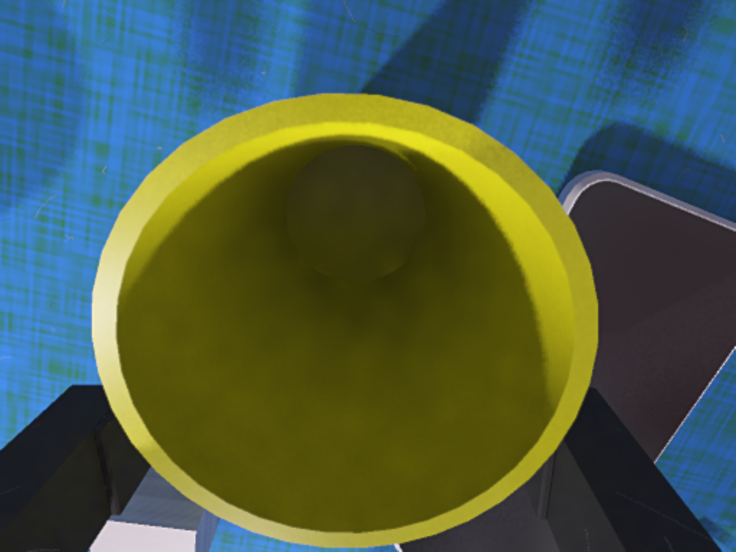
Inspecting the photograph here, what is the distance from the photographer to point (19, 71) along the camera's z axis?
0.133 metres

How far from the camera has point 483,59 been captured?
0.133m

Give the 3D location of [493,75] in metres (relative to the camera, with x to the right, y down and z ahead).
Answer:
(0.034, -0.054, 0.134)

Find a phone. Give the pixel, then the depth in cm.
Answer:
(643, 331), 15.1 cm

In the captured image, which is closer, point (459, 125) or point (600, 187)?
point (459, 125)

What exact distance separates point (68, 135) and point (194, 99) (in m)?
0.037

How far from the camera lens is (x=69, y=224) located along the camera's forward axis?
0.483 feet

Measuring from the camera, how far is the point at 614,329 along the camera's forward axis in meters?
0.151

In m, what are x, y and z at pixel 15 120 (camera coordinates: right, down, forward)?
(-0.097, -0.043, 0.137)

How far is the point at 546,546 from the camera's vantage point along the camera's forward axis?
0.180 metres

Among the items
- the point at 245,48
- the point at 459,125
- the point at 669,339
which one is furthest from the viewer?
the point at 669,339

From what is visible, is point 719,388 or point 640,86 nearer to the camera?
point 640,86

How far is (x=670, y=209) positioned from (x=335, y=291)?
0.096 m

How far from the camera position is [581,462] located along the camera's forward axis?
8.9 cm

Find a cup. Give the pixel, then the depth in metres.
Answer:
(344, 321), 0.130 metres

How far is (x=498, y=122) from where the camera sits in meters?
0.138

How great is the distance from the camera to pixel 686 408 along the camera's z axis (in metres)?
0.161

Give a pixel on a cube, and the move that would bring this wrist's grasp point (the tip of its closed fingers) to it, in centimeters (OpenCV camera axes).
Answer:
[158, 522], offset (-5.4, 3.8, 3.0)

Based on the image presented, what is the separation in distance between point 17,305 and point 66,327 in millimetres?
16

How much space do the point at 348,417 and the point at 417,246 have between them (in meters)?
0.063
